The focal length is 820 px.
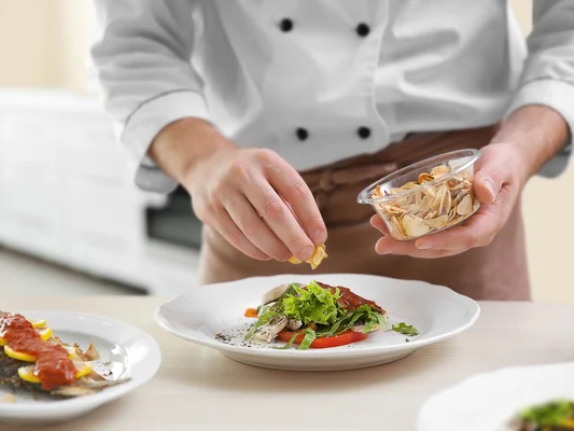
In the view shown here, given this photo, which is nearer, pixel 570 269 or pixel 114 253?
pixel 570 269

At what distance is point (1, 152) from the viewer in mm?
5183

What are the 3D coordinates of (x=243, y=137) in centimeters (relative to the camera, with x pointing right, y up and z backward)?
(-7, 13, -139)

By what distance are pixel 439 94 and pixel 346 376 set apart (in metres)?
0.60

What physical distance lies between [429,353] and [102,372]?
37 centimetres

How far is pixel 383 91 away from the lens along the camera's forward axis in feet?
4.28

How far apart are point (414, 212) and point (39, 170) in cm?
419

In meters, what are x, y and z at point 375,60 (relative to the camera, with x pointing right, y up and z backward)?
(0.14, 0.24, -1.29)

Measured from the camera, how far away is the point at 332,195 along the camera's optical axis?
4.43 feet

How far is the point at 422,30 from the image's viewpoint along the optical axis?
51.7 inches

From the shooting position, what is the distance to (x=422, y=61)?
1320mm

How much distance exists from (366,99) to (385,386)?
1.88 feet

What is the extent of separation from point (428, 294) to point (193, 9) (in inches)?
26.3

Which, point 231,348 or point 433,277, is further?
point 433,277

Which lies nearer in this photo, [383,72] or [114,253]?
[383,72]

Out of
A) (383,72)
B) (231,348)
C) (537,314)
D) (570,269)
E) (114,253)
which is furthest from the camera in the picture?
(114,253)

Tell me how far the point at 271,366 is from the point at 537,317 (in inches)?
15.4

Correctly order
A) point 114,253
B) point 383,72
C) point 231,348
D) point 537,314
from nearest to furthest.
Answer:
point 231,348 < point 537,314 < point 383,72 < point 114,253

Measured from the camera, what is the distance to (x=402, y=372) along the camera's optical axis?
35.0 inches

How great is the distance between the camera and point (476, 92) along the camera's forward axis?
1382mm

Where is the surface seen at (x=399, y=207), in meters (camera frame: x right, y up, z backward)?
(0.13, 0.01, -0.93)

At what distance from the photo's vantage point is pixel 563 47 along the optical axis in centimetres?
132

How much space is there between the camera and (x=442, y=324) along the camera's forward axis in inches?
39.1
